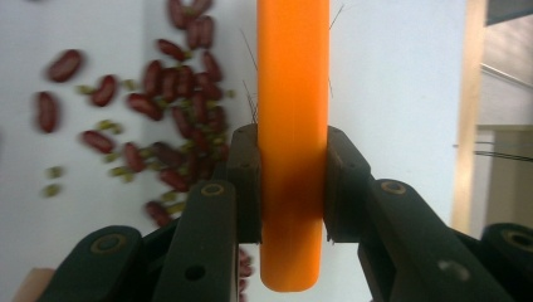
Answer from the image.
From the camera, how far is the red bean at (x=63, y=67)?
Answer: Approximately 108 mm
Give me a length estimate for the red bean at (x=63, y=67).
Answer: Approximately 15 mm
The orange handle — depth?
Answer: Approximately 69 mm
